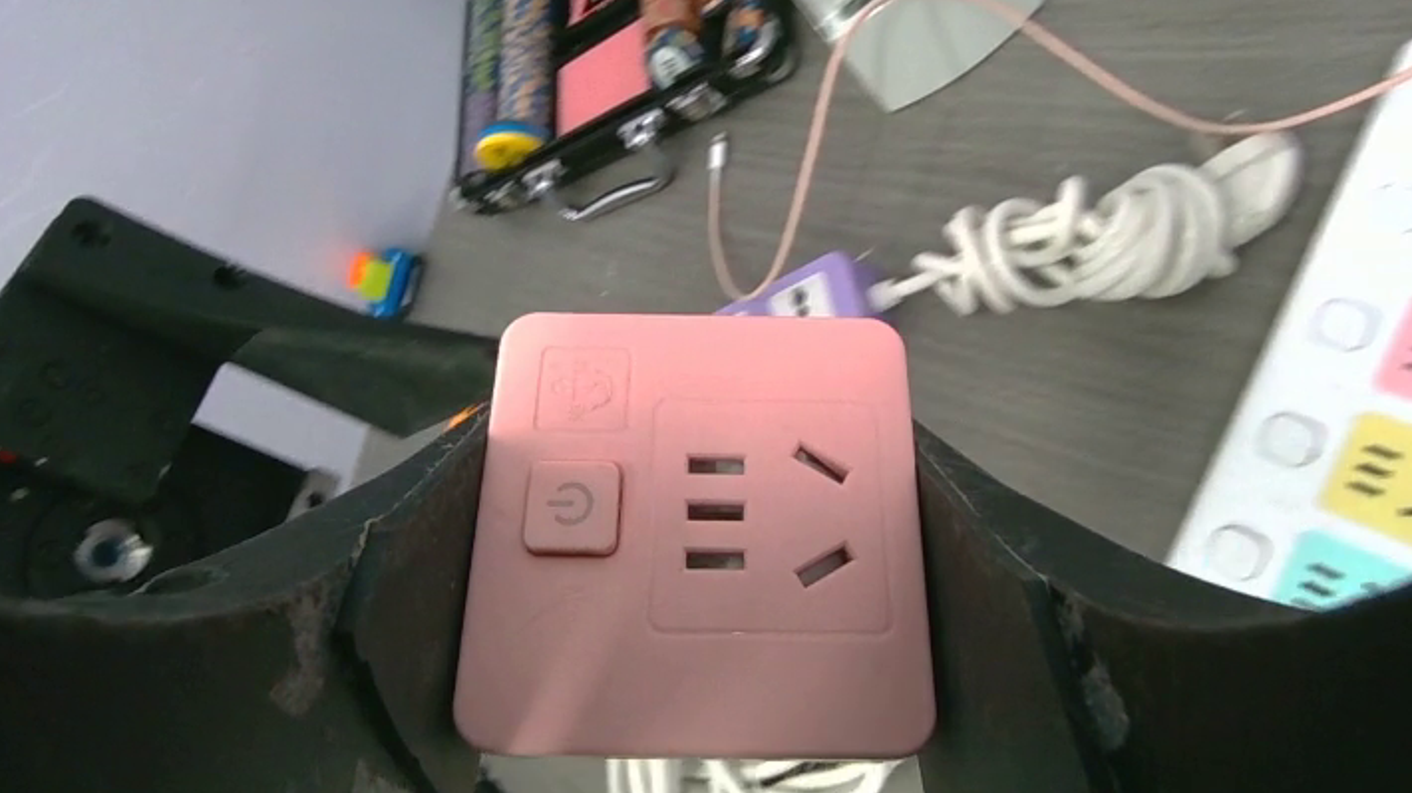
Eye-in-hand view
To bring the long white power strip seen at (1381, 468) to the pink cube-shaped plastic socket adapter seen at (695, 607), should the robot move it toward the left or the right side of the image?
left
Does the pink cube-shaped plastic socket adapter have a width above 3.2 cm? (yes/no)
yes
Camera-relative depth: does the pink cube-shaped plastic socket adapter move closer or farther to get to the long white power strip?
farther
